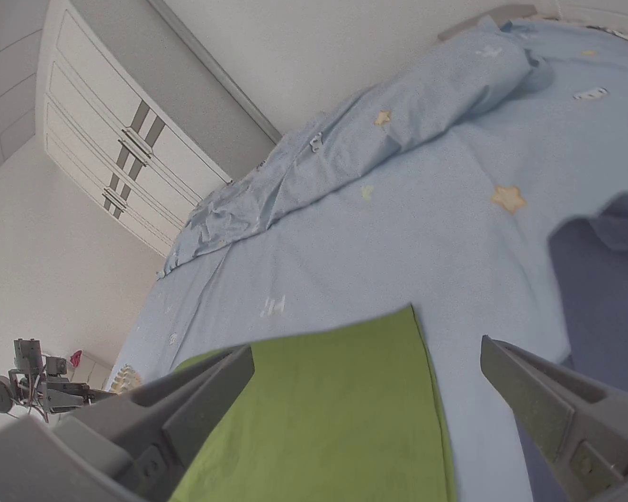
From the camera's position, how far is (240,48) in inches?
44.96

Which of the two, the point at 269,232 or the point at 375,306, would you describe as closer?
the point at 375,306

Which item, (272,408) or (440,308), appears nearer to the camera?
(440,308)

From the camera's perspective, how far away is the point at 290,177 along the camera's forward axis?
1.717 feet

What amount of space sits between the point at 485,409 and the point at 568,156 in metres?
0.25

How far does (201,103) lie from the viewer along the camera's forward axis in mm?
1211

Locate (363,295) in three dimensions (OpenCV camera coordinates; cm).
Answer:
(5.2, 4.9, 25.8)

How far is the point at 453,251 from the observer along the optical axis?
0.687 feet

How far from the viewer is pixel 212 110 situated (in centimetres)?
126.2

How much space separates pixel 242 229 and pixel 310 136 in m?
0.29

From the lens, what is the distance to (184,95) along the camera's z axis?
1.13 m

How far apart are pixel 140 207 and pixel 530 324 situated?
7.330 ft

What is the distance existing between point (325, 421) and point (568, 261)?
9.42 inches

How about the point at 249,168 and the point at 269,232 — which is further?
the point at 249,168

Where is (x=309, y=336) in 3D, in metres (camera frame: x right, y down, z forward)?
(-0.007, 0.097, 0.276)

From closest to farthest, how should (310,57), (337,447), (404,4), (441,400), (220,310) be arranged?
1. (441,400)
2. (337,447)
3. (220,310)
4. (404,4)
5. (310,57)

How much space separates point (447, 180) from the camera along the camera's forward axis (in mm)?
265

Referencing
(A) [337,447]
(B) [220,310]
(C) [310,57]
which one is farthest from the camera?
(C) [310,57]

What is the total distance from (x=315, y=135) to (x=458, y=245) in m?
0.44

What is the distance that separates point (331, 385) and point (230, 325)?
25.6cm

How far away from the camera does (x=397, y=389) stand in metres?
0.17

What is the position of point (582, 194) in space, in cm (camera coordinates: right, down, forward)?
(23.3, -4.5, 13.0)

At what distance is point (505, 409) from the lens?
114 mm
